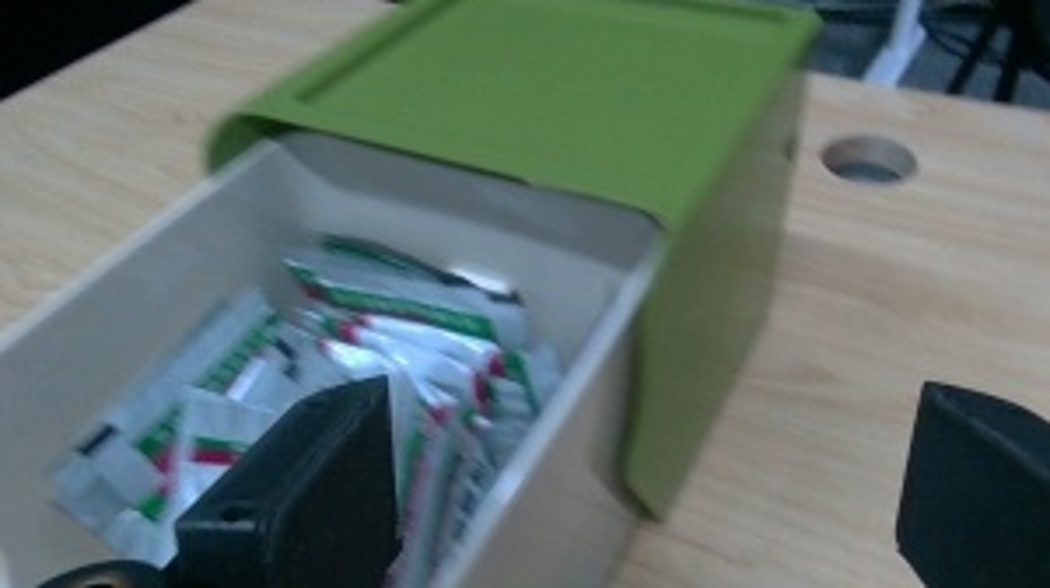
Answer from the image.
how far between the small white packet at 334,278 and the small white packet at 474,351 My estimate is 5.2 centimetres.
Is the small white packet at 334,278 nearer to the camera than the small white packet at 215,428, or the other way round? That's the small white packet at 215,428.
